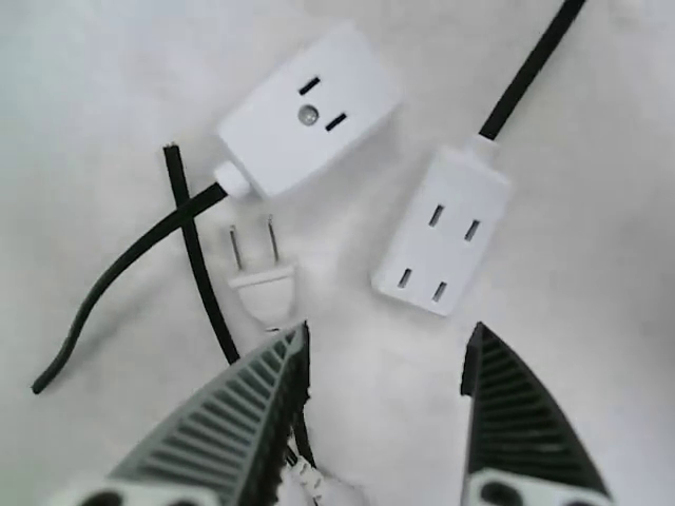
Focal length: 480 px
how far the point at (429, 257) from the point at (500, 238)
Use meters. approx. 0.025 m
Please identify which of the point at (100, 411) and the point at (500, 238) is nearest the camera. the point at (500, 238)
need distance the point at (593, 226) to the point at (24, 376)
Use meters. approx. 0.225 m
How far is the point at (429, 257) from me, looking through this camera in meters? approx. 0.168 m
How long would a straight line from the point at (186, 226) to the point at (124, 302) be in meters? approx. 0.042 m
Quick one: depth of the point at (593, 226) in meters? approx. 0.162 m
